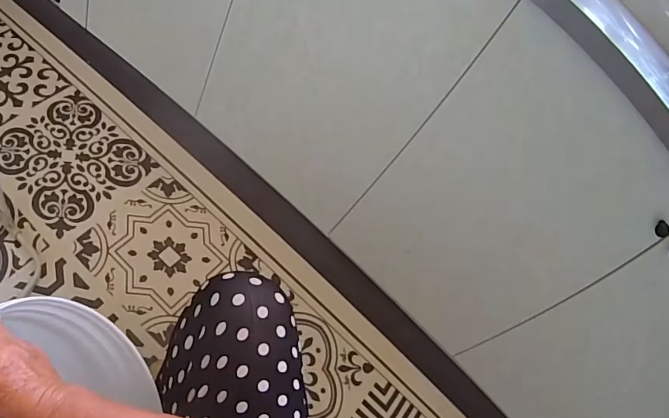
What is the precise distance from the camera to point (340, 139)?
0.947 m

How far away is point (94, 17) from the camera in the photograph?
1.069m

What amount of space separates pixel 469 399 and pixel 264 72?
87.0 cm

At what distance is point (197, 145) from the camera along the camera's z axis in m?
1.136

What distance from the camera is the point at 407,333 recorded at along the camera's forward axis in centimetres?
106.0

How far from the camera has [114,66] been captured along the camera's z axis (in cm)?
116.5

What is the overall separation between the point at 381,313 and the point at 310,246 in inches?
8.87

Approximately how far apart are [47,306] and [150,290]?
0.449 meters

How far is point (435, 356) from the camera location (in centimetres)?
105.6

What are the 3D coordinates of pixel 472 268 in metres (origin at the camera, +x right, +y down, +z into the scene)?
(0.275, 0.110, 0.906)

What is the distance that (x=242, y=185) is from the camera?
3.693 feet

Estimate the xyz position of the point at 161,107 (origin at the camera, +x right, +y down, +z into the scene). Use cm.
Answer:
(-43.1, -26.3, 114.3)

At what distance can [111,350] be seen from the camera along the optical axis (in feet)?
1.728

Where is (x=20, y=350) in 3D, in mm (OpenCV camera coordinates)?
(-272, 129, 344)

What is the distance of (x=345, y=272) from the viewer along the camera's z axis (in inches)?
43.11
